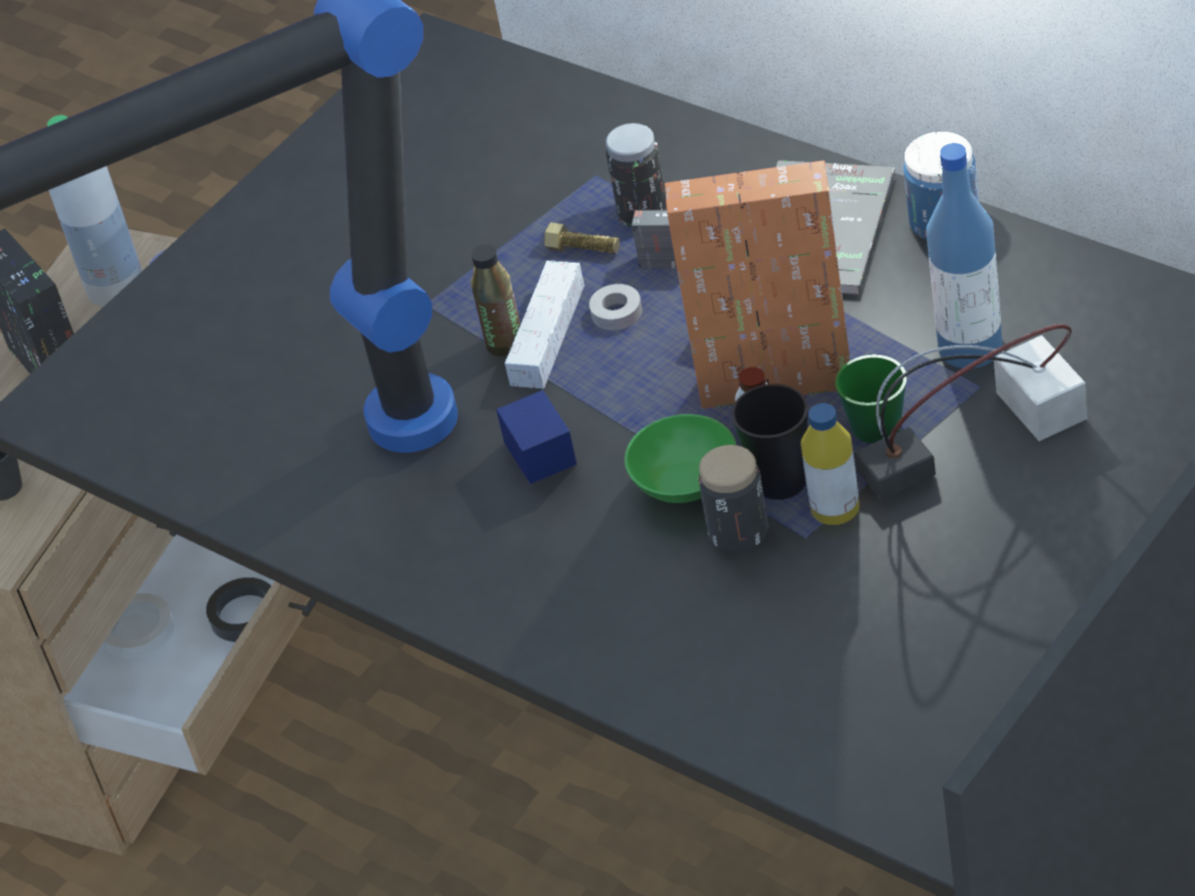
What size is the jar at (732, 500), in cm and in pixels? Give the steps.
True span ≈ 12.1 cm
Edges: (724, 446), (741, 549)
Span in pixels = sqrt((741 - 724)^2 + (549 - 446)^2) = 104 px
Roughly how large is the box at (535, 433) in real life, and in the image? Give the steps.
True span ≈ 9.5 cm
Edges: (521, 400), (552, 474)
Span in pixels = sqrt((552 - 521)^2 + (474 - 400)^2) = 80 px
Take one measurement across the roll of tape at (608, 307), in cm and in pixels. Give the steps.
True span ≈ 6.2 cm
Edges: (590, 311), (640, 302)
Span in pixels = sqrt((640 - 590)^2 + (311 - 302)^2) = 51 px
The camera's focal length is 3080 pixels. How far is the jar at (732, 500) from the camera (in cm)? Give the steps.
Depth = focal length * true span / span in pixels = 3080 * 12.1 / 104 = 358.3 cm
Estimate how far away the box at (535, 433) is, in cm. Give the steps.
Depth = focal length * true span / span in pixels = 3080 * 9.5 / 80 = 365.8 cm
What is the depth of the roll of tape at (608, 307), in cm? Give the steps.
Depth = focal length * true span / span in pixels = 3080 * 6.2 / 51 = 374.4 cm
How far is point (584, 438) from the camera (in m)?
3.622
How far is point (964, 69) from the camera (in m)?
3.903
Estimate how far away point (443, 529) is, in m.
3.552
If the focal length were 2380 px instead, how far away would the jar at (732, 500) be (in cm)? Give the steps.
Depth = focal length * true span / span in pixels = 2380 * 12.1 / 104 = 276.9 cm
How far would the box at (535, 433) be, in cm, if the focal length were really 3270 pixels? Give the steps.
Depth = focal length * true span / span in pixels = 3270 * 9.5 / 80 = 388.3 cm
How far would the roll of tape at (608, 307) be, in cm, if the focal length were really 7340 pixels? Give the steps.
Depth = focal length * true span / span in pixels = 7340 * 6.2 / 51 = 892.3 cm
